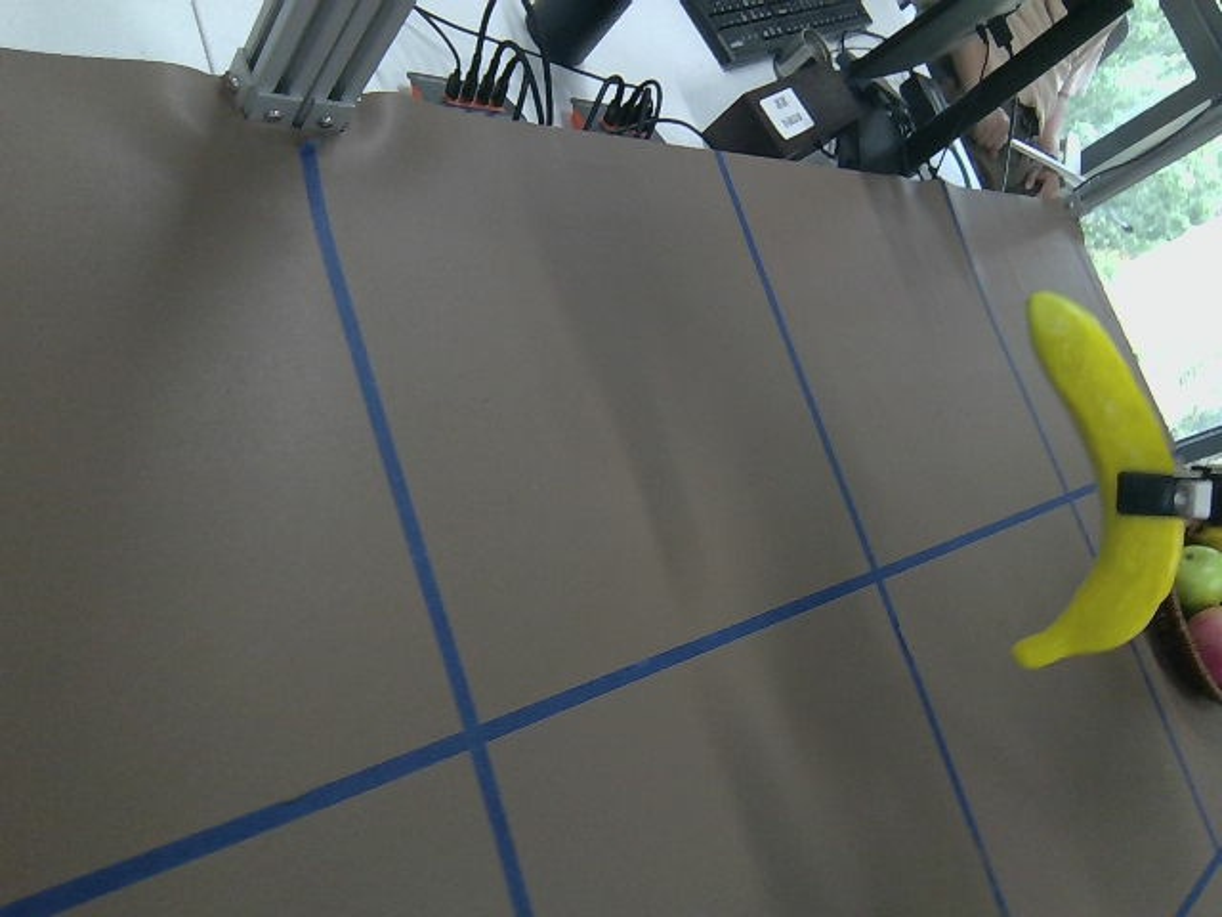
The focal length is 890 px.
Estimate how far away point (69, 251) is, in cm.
42.7
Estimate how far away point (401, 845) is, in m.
0.426
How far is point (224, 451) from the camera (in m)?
0.440
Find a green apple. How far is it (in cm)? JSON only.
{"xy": [1198, 577], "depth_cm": 99.8}
